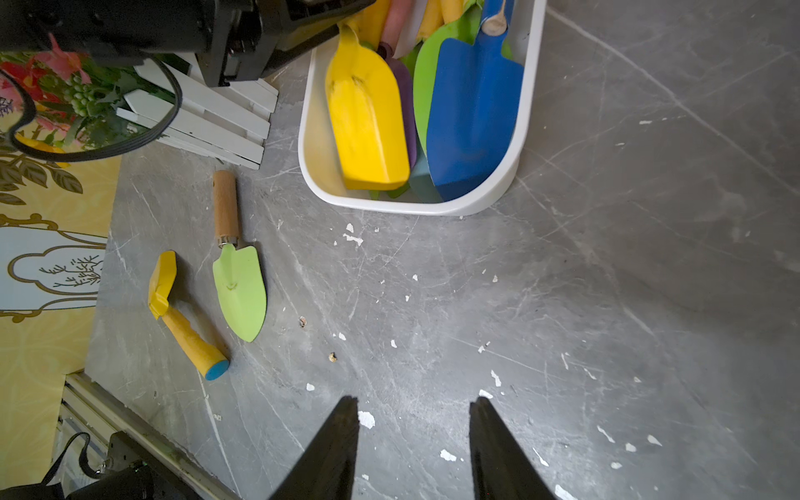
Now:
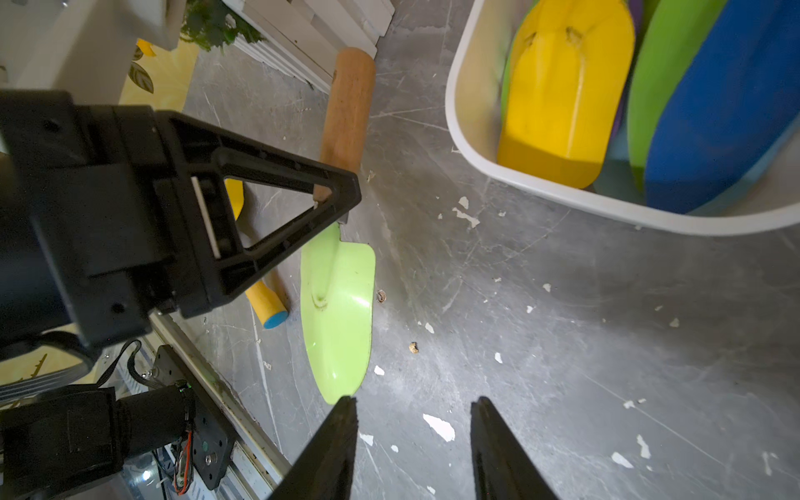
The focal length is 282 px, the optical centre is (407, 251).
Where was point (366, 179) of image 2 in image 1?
[277, 227]
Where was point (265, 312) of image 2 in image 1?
[205, 364]
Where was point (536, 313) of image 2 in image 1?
[412, 300]
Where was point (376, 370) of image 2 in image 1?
[308, 387]
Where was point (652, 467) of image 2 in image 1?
[504, 391]
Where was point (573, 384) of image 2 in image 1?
[444, 347]
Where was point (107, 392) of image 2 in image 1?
[53, 491]
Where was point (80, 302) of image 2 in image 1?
moved
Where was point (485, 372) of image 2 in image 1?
[387, 359]
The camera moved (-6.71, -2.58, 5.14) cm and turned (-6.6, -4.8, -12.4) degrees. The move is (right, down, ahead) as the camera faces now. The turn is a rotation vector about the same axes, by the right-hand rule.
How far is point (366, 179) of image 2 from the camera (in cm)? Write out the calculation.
Same point in image 1: (277, 227)
Lens distortion: small
Without the rotation = (277, 227) rotated by (6.6, 4.8, 12.4) degrees = (313, 171)
Parallax in x = 313 - 366 = -53 px
Pixels from centre = 313 - 407 = -94 px
Depth = (focal length * move right - pixels from centre * move ahead) / parallax = (282 * (-6.71) - (-94) * 5.14) / (-53) = (-1892.22 - (-483.16)) / (-53) = -1409.06 / (-53) = 26.6 cm
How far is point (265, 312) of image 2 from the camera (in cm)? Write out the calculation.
Same point in image 1: (205, 364)
Lens distortion: small
Without the rotation = (205, 364) rotated by (6.6, 4.8, 12.4) degrees = (230, 284)
Parallax in x = 230 - 265 = -35 px
Pixels from centre = 230 - 407 = -177 px
Depth = (focal length * move right - pixels from centre * move ahead) / parallax = (282 * (-6.71) - (-177) * 5.14) / (-35) = (-1892.22 - (-909.78)) / (-35) = -982.44 / (-35) = 28.1 cm
